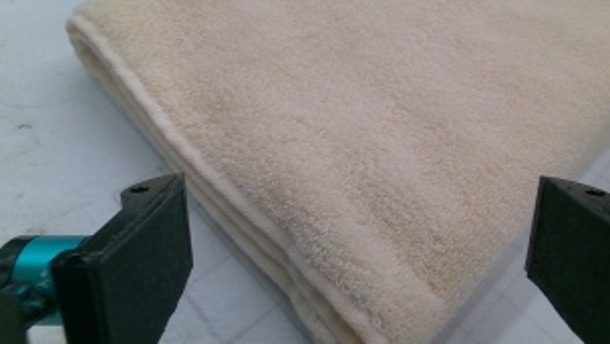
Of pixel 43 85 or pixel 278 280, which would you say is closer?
pixel 278 280

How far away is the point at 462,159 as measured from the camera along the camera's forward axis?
150mm

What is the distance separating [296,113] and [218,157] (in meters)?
0.033

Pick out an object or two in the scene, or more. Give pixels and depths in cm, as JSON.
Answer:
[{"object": "towel", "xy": [393, 127], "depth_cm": 15.7}]

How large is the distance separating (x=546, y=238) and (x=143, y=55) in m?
0.148

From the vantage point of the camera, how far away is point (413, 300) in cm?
12.1

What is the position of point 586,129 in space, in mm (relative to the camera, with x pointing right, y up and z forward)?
(109, 16, 166)

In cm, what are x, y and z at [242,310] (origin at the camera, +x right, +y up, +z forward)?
(-2.0, -4.4, 13.8)

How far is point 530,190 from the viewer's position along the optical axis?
0.147 metres

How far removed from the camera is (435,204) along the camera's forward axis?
0.452 ft

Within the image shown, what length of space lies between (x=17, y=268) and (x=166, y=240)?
25 millimetres

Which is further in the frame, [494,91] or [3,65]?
[3,65]

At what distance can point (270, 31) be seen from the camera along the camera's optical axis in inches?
7.25

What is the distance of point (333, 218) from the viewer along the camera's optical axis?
13.0cm

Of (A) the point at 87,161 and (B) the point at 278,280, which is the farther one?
(A) the point at 87,161

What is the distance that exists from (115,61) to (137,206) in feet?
0.333

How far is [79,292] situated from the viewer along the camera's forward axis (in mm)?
66

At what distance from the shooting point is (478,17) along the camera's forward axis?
209mm
